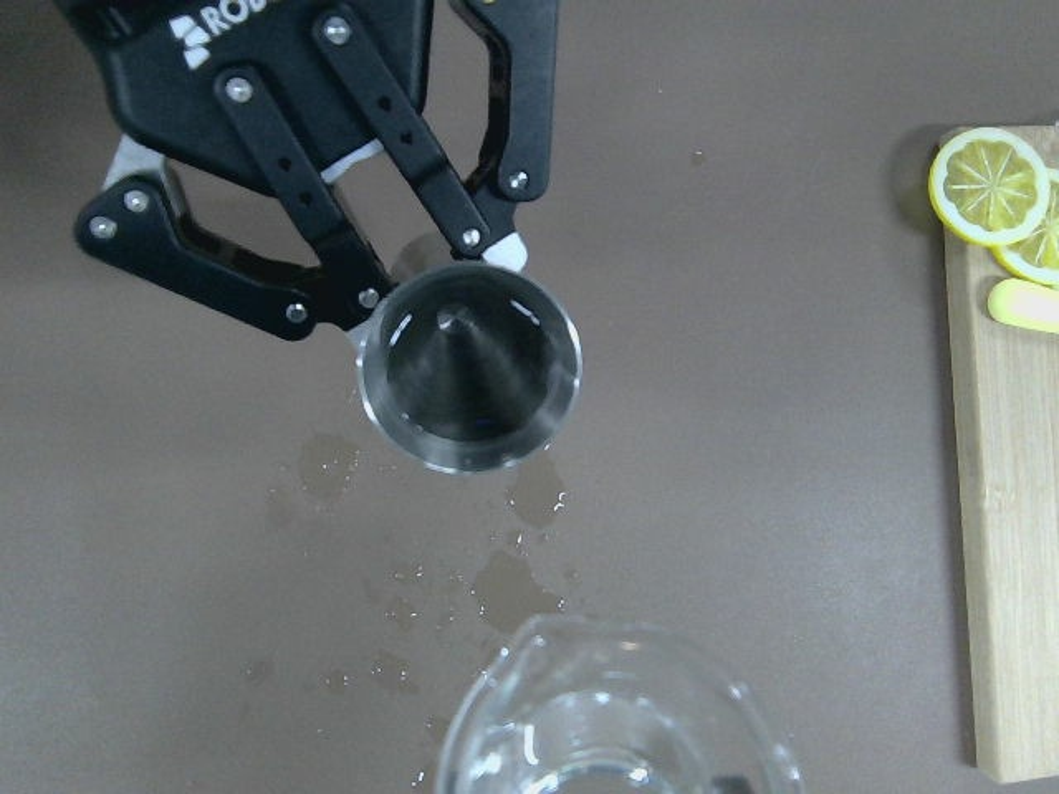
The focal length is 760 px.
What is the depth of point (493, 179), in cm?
19.4
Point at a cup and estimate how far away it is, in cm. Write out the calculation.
Pixel: (601, 685)
Opposite edges: (462, 704), (755, 704)
Apparent size = 755 − 462 = 293 px
True size ≈ 14.7 cm
Distance from the camera = focal length × true size ÷ apparent size = 760 × 14.7 ÷ 293 = 38.1 cm
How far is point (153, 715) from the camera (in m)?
0.346
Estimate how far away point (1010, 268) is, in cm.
37.9
